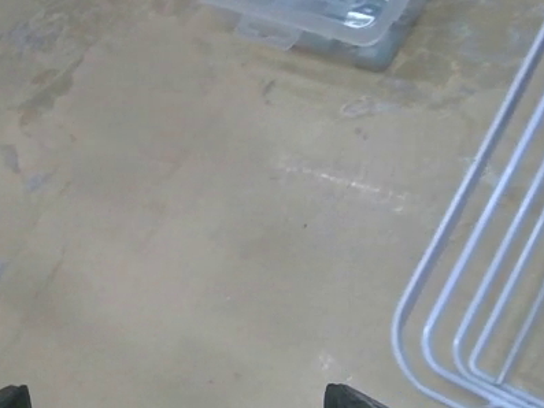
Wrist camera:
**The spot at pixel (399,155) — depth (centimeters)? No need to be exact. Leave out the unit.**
34

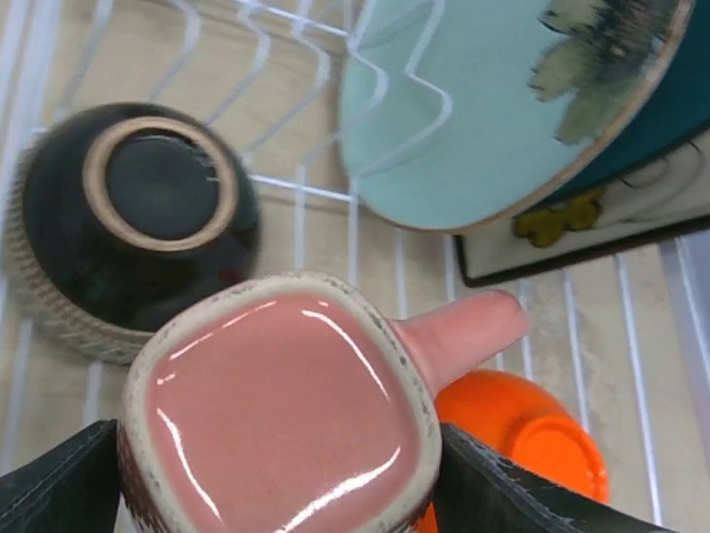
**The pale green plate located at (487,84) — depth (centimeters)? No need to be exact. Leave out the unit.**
30

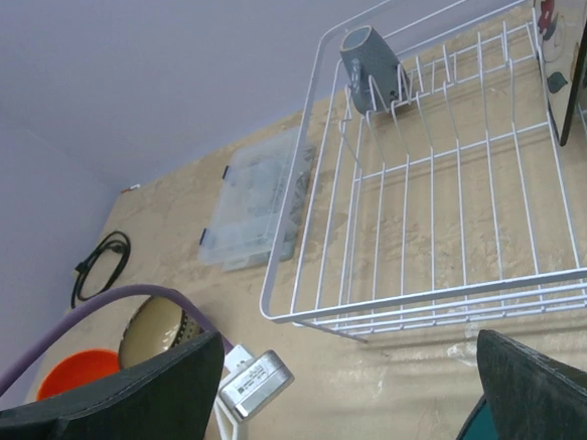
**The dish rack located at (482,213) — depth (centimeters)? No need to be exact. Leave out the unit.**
42

